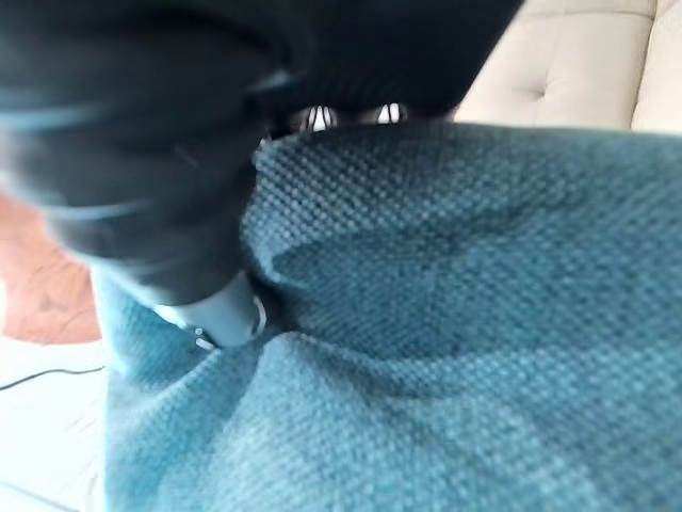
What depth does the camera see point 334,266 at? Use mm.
Roughly 76 mm
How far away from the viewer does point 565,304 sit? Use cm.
Roughly 6.3 cm
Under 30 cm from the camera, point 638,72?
No
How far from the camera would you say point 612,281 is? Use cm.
Roughly 6.0 cm
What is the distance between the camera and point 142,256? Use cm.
Roughly 6.5 cm
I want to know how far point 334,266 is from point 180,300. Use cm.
Roughly 3.6 cm
